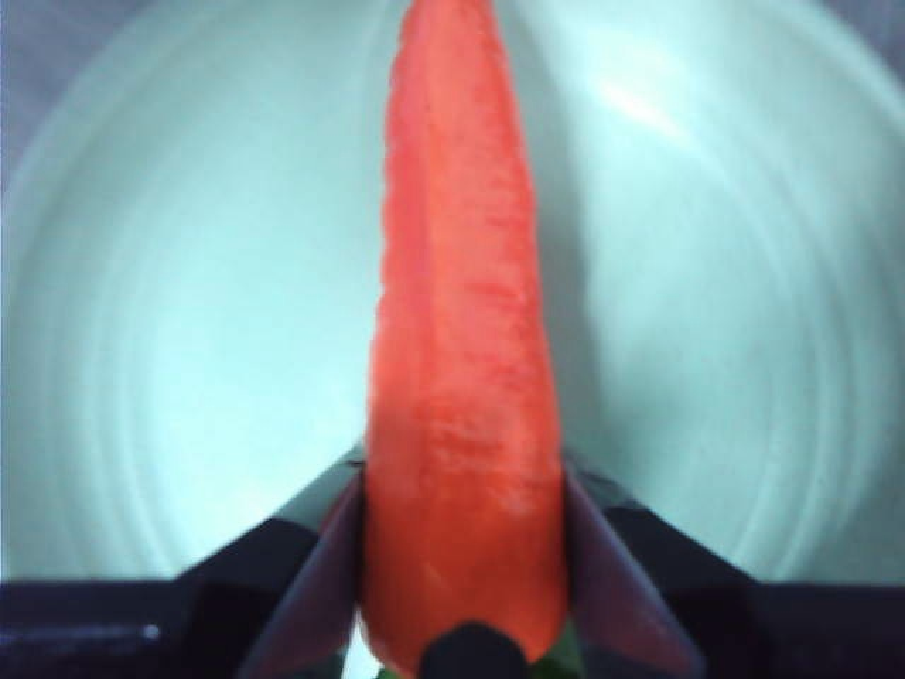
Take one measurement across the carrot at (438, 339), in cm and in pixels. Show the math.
Actual size: about 3.1 cm
Edges: (374, 339), (546, 339)
Apparent size = 546 - 374 = 172 px
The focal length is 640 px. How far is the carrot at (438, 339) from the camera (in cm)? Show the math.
Depth = focal length * actual size / apparent size = 640 * 3.1 / 172 = 11.5 cm
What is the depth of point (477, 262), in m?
0.111
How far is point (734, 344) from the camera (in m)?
0.134
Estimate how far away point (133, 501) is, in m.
0.148
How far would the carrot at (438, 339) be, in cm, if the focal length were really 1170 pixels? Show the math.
Depth = focal length * actual size / apparent size = 1170 * 3.1 / 172 = 21.1 cm
